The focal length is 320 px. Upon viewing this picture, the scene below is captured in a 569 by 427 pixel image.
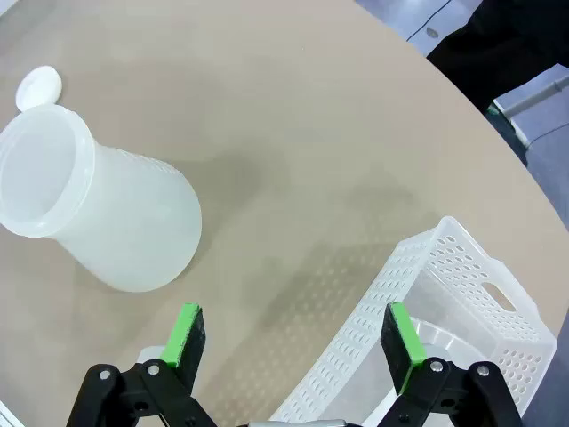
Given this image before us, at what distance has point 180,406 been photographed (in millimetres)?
74

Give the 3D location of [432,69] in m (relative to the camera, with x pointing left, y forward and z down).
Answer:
(-0.173, 0.324, -0.176)

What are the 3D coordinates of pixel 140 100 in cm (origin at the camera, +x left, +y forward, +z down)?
(13.3, 25.8, -10.7)

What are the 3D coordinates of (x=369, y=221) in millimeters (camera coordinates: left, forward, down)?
(-75, 282, 3)

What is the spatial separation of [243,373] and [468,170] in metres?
0.307

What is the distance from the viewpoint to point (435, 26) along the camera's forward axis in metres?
1.408

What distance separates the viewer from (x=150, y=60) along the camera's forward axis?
264 millimetres

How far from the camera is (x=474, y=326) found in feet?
0.952

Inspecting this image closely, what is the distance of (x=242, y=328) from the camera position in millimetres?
250

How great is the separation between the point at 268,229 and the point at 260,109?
0.108m

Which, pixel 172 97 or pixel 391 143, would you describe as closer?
pixel 172 97

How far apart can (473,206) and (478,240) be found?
0.121ft

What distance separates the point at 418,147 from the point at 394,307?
22.8 centimetres

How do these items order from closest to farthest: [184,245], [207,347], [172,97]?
[184,245]
[207,347]
[172,97]

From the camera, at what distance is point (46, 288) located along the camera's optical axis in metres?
0.222

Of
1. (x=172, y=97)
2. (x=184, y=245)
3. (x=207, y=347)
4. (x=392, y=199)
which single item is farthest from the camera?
(x=392, y=199)

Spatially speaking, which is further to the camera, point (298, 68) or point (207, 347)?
point (298, 68)

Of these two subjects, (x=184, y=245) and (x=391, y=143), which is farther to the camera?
(x=391, y=143)

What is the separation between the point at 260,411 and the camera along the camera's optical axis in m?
0.242

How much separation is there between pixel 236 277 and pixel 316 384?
0.106 m

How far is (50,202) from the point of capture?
0.086 m

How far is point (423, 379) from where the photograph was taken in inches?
3.16

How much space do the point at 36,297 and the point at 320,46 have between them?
36.6 centimetres
